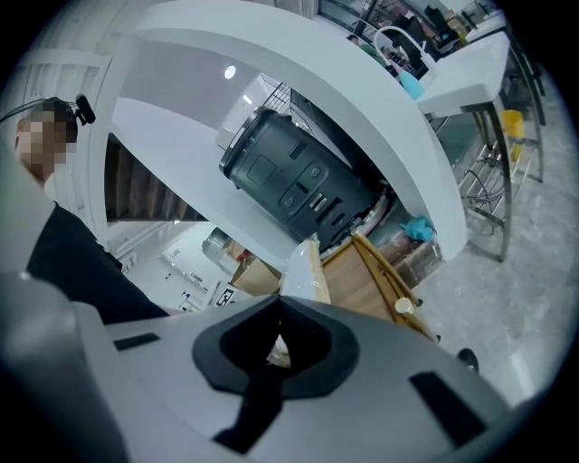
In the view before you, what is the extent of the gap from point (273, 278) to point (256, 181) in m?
0.641

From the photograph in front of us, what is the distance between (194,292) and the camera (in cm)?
237.1

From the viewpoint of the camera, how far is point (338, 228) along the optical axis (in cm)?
84.7

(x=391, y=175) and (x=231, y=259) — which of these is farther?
(x=231, y=259)

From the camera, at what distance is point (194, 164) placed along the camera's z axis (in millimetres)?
983

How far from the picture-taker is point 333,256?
0.416 metres

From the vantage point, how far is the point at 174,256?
245.1cm

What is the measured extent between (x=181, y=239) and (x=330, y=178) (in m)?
3.274

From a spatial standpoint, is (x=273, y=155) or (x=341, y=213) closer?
(x=273, y=155)

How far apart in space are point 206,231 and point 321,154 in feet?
10.168

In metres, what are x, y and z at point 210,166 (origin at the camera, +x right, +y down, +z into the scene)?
(-0.706, -0.611, 1.143)

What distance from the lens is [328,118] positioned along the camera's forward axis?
2.307 feet

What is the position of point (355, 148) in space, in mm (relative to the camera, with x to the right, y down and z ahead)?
(483, -555, 780)

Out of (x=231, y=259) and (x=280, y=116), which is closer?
(x=280, y=116)

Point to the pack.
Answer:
(303, 270)

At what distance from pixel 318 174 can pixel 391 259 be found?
24.27 inches

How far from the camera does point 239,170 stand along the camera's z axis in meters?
0.778

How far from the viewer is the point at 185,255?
8.476ft
